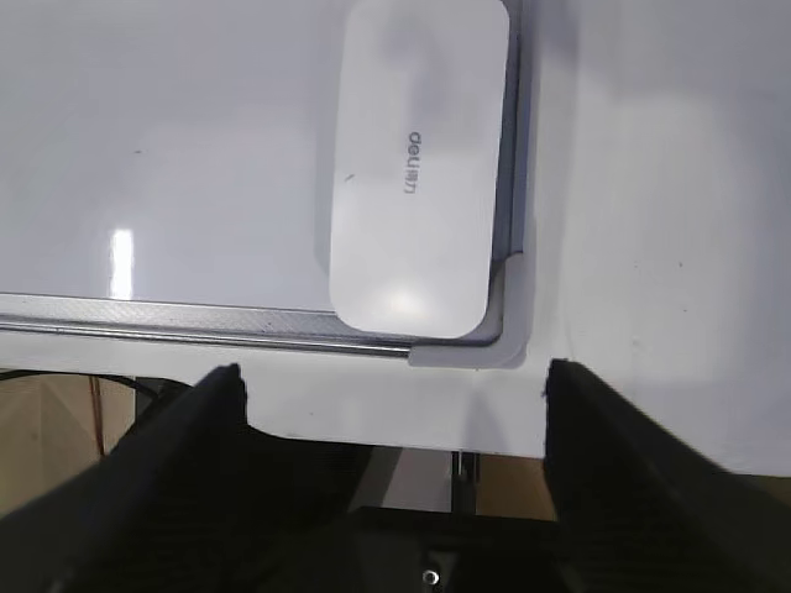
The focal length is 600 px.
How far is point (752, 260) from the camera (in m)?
0.24
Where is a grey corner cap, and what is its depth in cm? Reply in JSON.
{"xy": [494, 350], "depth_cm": 24.4}
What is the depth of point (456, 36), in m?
0.22
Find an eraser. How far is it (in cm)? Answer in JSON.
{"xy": [419, 167], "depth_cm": 22.1}
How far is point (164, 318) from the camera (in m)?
0.27
